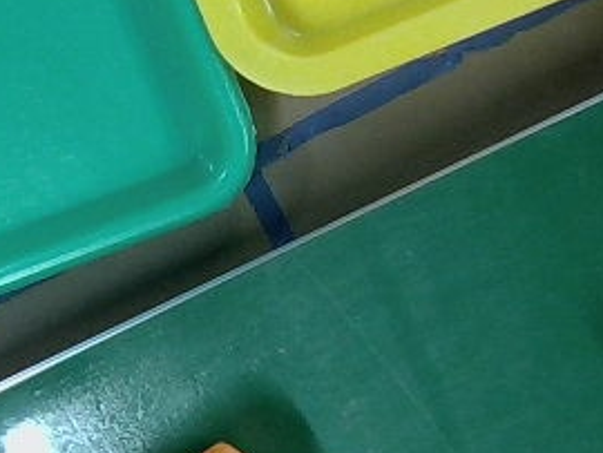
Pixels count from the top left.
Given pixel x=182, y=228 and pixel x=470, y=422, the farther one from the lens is pixel x=182, y=228.
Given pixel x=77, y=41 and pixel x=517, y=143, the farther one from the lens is pixel x=77, y=41.
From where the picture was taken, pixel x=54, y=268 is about 40.6cm away.
